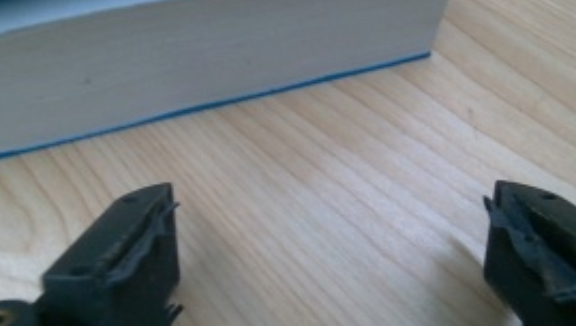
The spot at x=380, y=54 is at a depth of 132 millimetres.
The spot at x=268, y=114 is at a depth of 126 millimetres.
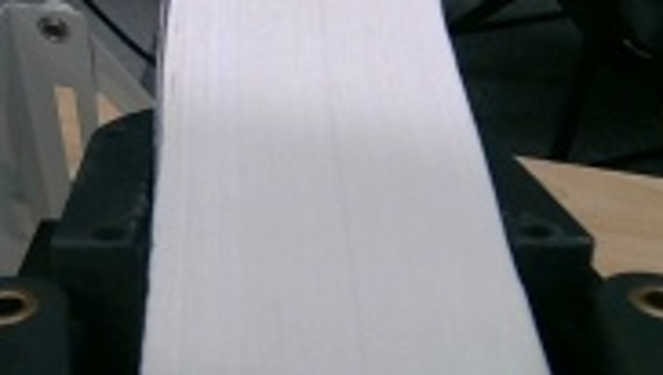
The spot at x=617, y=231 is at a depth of 402 millimetres.
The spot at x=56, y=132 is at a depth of 231 millimetres.
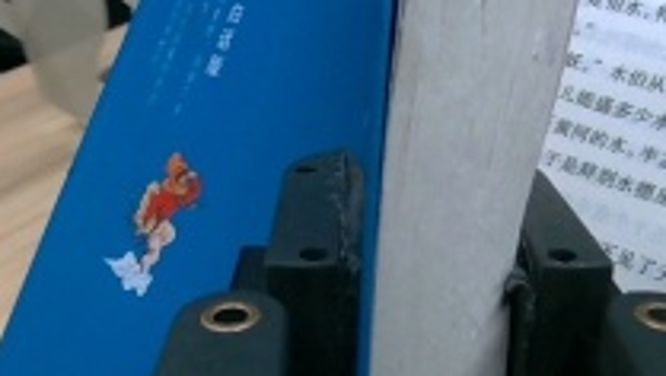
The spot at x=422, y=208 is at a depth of 77 millimetres.
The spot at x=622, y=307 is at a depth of 75 millimetres.
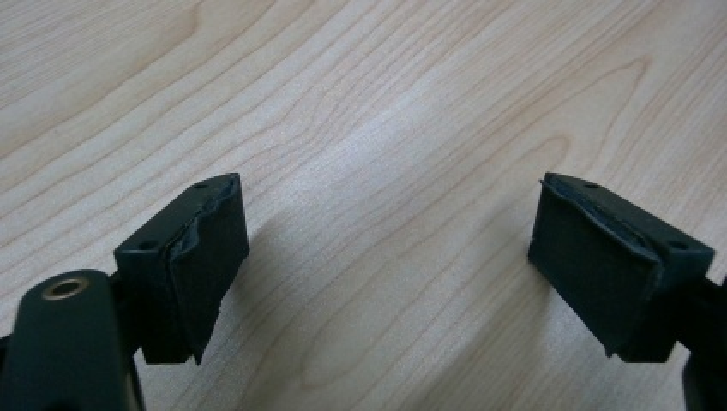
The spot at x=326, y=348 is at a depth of 95 millimetres.
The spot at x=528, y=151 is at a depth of 118 millimetres.
